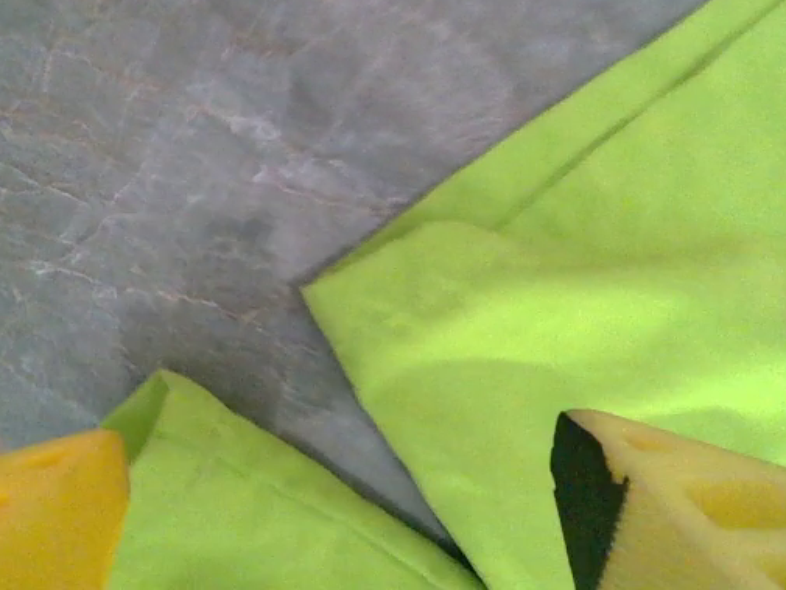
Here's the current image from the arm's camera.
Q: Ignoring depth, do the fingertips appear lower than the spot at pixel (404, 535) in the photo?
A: No.
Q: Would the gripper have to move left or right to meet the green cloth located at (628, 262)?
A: Right.
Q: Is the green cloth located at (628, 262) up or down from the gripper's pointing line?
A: Down.
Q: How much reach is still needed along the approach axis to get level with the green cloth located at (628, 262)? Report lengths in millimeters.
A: 111 millimeters.
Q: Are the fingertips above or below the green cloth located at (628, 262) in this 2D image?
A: Below.
